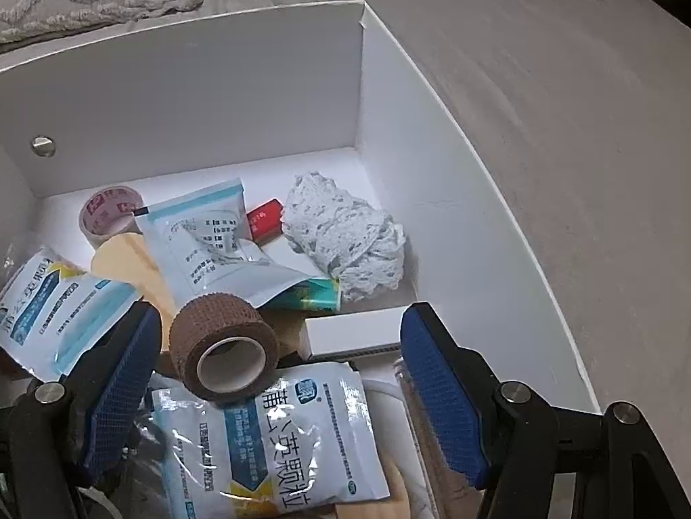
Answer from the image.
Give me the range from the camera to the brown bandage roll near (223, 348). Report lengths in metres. 0.160 m
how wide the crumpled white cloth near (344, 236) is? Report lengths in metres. 0.042 m
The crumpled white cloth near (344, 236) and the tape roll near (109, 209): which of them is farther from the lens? the tape roll
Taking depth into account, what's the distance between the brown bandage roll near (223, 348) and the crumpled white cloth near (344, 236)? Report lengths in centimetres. 8.2 cm
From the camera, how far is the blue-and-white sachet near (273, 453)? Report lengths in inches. 5.7 in
